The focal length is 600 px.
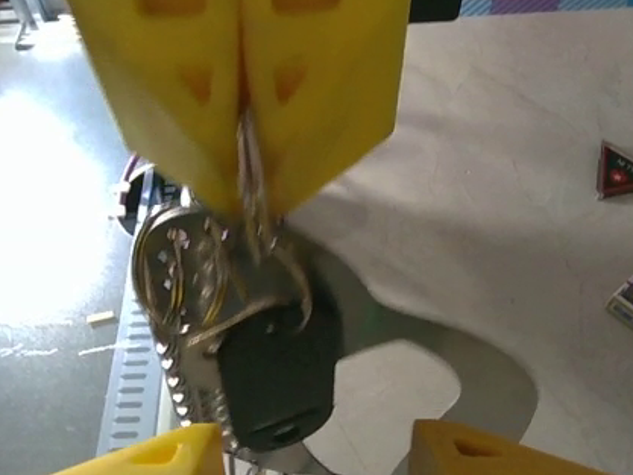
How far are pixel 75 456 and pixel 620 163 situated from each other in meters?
0.513

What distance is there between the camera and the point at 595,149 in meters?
0.565

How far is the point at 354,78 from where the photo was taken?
0.269ft

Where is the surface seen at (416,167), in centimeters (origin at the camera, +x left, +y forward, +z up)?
(-9.3, 55.8, 6.5)

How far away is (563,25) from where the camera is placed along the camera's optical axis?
2.218 feet

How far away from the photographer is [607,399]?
0.426 meters

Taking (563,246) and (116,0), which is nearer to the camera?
(116,0)

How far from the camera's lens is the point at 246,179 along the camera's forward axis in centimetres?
8.0

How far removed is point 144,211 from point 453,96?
0.329 m

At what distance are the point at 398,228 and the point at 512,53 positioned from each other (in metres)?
0.274

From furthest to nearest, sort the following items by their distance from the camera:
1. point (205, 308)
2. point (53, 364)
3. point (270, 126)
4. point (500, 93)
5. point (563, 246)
point (500, 93), point (563, 246), point (53, 364), point (205, 308), point (270, 126)

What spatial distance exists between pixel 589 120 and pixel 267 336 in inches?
22.56

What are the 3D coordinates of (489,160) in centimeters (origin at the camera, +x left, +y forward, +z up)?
(-16.2, 56.2, 7.3)

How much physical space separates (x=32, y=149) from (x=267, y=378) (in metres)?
0.565

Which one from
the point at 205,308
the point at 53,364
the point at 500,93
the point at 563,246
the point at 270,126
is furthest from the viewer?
the point at 500,93

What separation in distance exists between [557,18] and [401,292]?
41.5 centimetres

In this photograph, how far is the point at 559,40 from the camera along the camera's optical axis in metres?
0.662

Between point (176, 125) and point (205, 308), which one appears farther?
point (205, 308)

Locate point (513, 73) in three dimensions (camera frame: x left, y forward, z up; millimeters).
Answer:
(-209, 632, 174)

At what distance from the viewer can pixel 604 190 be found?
1.730 ft

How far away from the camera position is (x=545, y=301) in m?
0.473

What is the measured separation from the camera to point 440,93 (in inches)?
24.26
